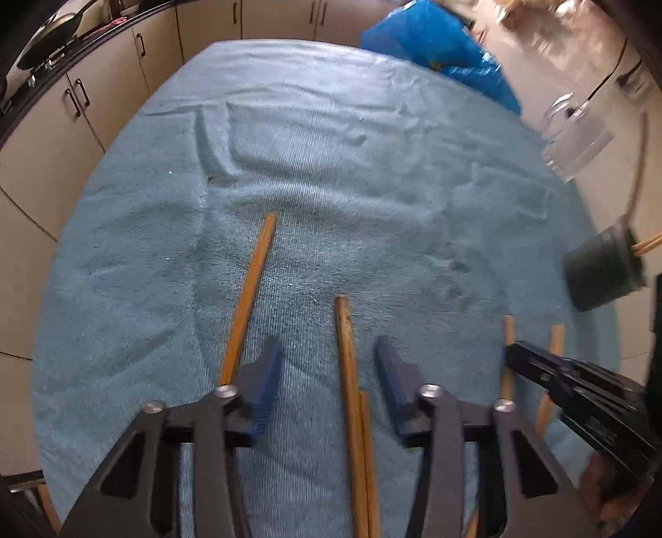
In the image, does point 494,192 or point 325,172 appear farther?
point 494,192

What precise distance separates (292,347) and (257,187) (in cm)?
10.5

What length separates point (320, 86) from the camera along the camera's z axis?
0.218 m

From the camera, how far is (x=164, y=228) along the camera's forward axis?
137mm

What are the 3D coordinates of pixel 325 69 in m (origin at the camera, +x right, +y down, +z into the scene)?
(-0.004, -0.257, 0.237)

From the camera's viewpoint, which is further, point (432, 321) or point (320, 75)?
point (320, 75)

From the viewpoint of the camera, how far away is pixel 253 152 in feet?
0.554

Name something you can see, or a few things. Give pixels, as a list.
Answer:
- bright blue bag [438,45]

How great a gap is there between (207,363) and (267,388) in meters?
0.052

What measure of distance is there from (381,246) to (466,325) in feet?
0.259

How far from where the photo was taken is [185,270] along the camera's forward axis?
13.1 cm

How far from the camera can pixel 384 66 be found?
26.9 cm

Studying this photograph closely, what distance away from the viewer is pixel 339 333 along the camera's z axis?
13.4 centimetres

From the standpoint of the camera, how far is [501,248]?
0.591ft

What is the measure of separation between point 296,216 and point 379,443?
0.144 m

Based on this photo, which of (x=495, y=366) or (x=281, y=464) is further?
(x=495, y=366)

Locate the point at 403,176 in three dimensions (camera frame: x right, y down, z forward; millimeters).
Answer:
(59, -79, 185)

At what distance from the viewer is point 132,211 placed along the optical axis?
0.137 metres
